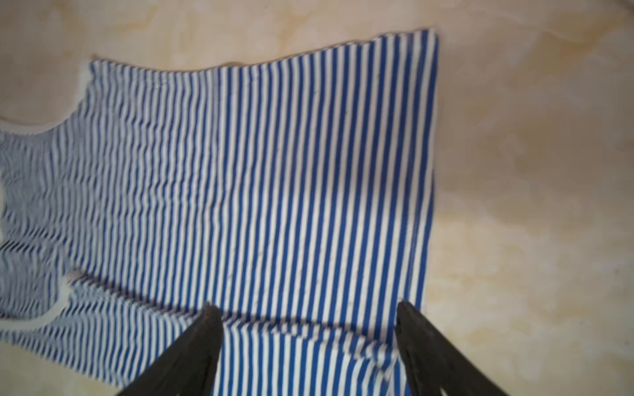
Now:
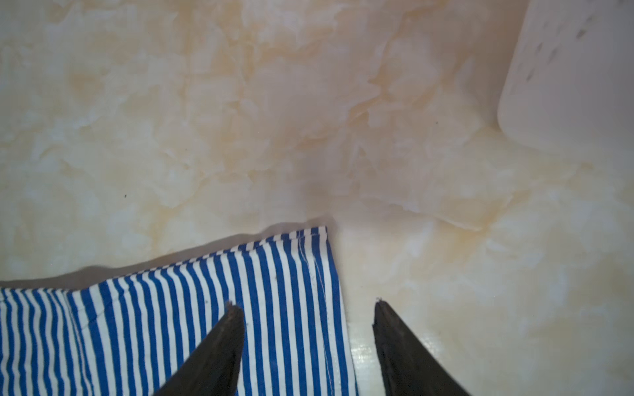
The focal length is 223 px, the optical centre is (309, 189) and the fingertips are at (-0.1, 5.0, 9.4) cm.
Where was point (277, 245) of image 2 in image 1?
[387, 42]
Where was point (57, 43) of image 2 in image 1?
out of view
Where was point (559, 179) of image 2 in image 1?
out of view
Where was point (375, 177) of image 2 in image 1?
out of view
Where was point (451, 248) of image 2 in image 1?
[553, 58]
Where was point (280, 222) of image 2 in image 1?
[389, 31]
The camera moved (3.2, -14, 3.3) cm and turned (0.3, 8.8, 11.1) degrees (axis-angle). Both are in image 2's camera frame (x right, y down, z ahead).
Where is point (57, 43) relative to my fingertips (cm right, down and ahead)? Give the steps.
Match in image 1: out of view, so can't triangulate
Depth ~ 15.2 cm
Right of the camera ~ -17.3 cm
Down from the camera ~ -9.4 cm
From the fingertips = (right, down, depth) - fingertips = (-17.3, -9.4, 15.2) - (-0.1, 5.0, 9.4) = (-17.2, -14.4, 5.8) cm
Between the fingers? no
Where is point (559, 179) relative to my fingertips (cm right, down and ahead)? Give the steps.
Match in image 1: out of view, so can't triangulate
Depth ~ 12.9 cm
Right of the camera ~ 14.6 cm
Down from the camera ~ -0.5 cm
From the fingertips = (right, down, depth) - fingertips = (14.6, -0.5, 12.9) - (-0.1, 5.0, 9.4) = (14.7, -5.5, 3.5) cm
Between the fingers? no
